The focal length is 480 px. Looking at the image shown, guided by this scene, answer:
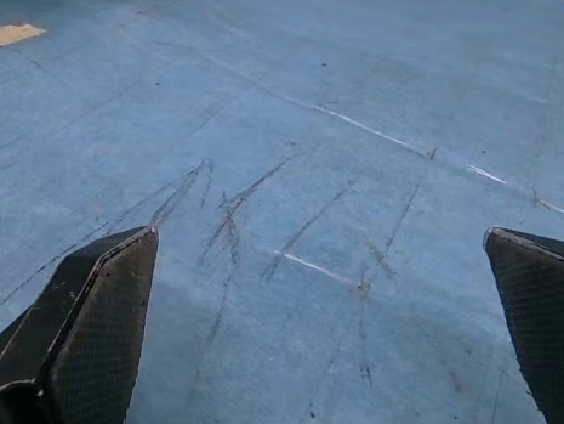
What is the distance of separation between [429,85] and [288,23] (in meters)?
0.080

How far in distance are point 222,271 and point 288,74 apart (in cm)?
10.8

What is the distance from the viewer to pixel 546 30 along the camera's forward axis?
0.267 metres

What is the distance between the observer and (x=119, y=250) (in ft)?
0.275

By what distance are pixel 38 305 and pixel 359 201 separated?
104mm

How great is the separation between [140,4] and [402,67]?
0.137m

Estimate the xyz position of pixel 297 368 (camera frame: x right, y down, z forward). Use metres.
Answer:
(0.004, 0.035, 0.109)

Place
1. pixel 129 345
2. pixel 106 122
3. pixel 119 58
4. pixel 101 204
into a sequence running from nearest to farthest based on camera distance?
pixel 129 345
pixel 101 204
pixel 106 122
pixel 119 58

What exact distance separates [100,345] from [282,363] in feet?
0.160

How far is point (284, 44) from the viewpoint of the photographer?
0.735 feet

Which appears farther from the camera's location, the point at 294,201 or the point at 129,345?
the point at 294,201

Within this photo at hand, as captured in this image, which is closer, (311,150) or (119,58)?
(311,150)

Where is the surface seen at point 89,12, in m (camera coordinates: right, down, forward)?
(-0.095, -0.098, 0.229)

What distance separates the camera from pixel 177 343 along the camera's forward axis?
0.110 m

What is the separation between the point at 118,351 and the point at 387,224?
0.090m

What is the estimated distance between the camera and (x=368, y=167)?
164mm

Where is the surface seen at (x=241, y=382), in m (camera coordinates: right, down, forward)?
(-0.009, 0.037, 0.105)

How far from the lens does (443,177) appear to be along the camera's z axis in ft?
0.535

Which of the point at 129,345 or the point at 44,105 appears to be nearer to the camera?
the point at 129,345

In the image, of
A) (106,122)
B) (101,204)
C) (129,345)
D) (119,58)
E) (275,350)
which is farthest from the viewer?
(119,58)

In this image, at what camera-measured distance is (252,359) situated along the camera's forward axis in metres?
0.109

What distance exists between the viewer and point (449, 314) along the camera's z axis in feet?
0.405

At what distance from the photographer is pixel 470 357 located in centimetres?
11.5
